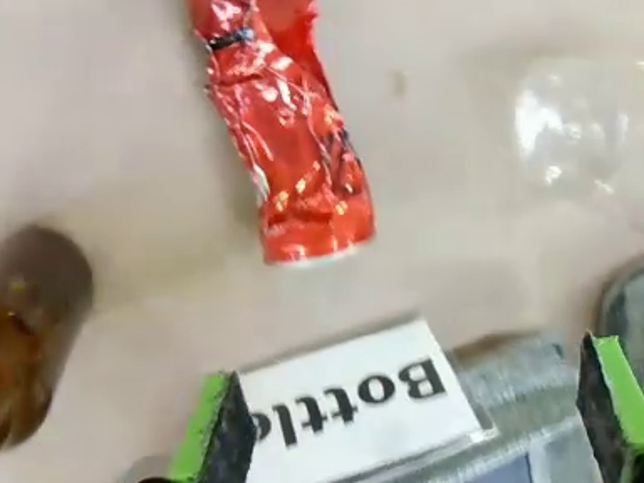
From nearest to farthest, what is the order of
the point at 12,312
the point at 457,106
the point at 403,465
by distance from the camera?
the point at 12,312 → the point at 403,465 → the point at 457,106

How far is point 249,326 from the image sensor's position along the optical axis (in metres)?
0.301

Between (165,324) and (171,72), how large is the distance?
120mm

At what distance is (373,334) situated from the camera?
313mm

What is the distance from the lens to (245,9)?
0.225 metres

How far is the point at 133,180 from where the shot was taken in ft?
0.900

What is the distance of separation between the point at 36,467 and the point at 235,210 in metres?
0.184

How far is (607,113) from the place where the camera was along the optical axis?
312 millimetres

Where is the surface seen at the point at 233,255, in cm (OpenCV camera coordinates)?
(-4.3, 0.7, 29.1)

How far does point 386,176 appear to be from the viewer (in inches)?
11.68

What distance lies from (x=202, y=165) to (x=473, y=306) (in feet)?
0.530

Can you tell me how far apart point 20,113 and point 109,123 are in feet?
0.146

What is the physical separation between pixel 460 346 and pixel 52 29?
0.870 ft

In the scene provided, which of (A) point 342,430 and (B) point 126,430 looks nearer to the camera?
(A) point 342,430

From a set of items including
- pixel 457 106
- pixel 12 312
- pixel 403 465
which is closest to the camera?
pixel 12 312

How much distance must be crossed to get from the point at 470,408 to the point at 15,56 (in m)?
0.265

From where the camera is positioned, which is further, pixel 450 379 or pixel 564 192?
pixel 564 192

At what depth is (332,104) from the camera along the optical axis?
24.9 centimetres

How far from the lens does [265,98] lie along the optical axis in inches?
9.49

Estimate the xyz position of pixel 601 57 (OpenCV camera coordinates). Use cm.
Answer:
(15.5, -10.3, 30.4)

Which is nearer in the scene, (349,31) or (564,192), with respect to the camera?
(349,31)

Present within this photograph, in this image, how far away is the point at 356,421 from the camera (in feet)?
0.872

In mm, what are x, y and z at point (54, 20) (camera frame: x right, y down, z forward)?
(-126, -99, 250)
